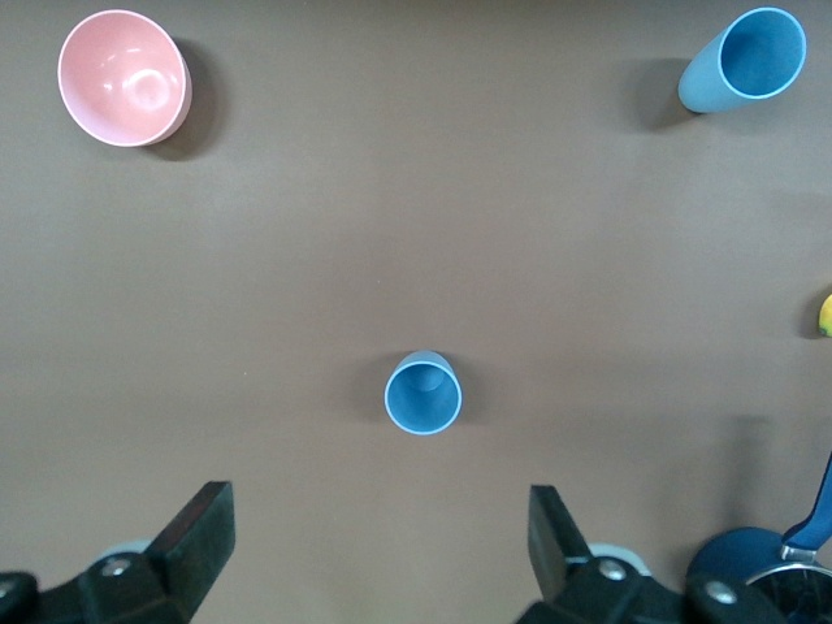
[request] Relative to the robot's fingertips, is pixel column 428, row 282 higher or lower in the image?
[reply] higher
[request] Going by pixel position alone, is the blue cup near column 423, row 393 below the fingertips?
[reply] no
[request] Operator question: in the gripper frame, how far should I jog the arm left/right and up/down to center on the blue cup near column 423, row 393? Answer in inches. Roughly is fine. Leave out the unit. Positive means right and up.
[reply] 1, -3
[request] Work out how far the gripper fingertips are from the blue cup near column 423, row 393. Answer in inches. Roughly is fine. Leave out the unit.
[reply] 17
